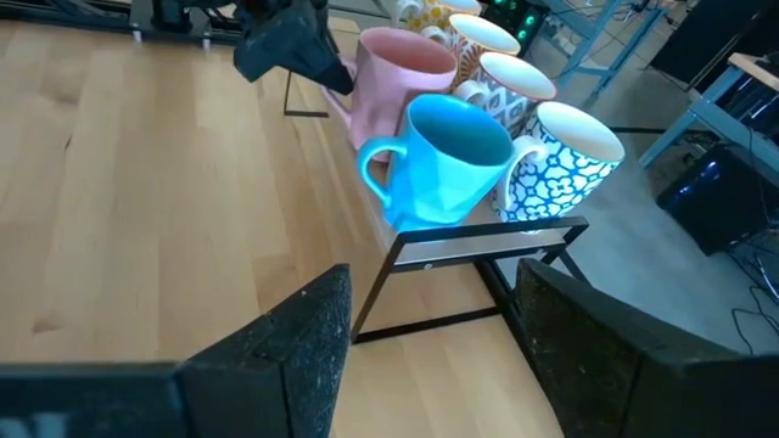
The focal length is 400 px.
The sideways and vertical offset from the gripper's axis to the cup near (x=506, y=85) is 9.5 cm to the right and 4.3 cm up.
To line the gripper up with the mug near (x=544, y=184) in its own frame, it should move 12.3 cm to the right and 3.6 cm down.
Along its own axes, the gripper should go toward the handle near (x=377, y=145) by 1.8 cm to the left and 0.6 cm up.
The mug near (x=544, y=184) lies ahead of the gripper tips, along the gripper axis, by 23.2 cm.
